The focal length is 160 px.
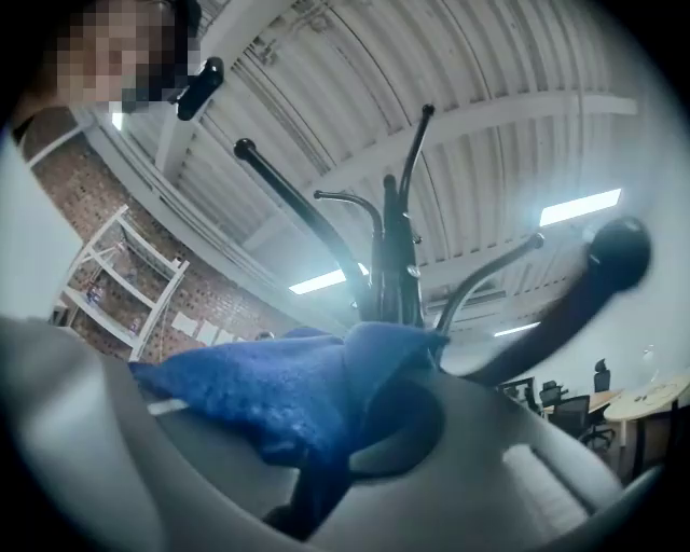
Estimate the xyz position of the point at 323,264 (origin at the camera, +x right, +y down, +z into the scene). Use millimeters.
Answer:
(-393, -119, 2605)

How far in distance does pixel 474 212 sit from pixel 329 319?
3.06 metres

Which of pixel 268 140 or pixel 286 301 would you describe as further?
pixel 286 301

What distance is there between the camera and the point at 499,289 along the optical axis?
7.036 ft

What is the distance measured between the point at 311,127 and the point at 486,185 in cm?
180.1

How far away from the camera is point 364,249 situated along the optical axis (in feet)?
7.35

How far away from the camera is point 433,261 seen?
2202 millimetres

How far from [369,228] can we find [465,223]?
1.17 meters

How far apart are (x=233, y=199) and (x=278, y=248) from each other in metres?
0.97

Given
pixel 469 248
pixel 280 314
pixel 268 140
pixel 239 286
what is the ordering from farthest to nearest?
pixel 280 314, pixel 239 286, pixel 469 248, pixel 268 140

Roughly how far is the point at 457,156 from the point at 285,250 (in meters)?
2.49

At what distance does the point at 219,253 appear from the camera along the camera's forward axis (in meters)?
2.16

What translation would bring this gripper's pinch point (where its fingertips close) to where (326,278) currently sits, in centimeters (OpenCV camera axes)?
(-24.6, 2.4, 173.1)

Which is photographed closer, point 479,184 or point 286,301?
point 479,184

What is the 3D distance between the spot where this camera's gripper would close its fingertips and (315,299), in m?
3.21

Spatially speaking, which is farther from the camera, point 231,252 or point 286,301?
point 286,301

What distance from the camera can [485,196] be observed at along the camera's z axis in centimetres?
133.6

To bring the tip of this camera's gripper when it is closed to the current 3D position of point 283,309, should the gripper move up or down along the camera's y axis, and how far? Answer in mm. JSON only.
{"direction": "down", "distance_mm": 676}

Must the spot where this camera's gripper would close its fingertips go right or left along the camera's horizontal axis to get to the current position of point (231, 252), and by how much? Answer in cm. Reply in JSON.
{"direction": "left", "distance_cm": 171.0}

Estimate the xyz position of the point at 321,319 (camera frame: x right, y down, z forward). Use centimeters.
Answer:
(-56.5, 101.9, 336.6)

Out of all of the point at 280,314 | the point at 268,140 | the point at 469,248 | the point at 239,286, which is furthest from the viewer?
the point at 280,314

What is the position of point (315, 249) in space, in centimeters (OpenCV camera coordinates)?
(-48.4, -33.0, 234.6)

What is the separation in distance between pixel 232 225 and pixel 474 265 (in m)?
3.59

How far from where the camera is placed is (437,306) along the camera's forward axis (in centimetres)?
265.6

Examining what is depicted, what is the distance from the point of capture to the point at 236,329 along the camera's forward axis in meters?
2.17

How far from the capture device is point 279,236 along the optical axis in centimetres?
222.4

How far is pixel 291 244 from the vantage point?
7.635 feet
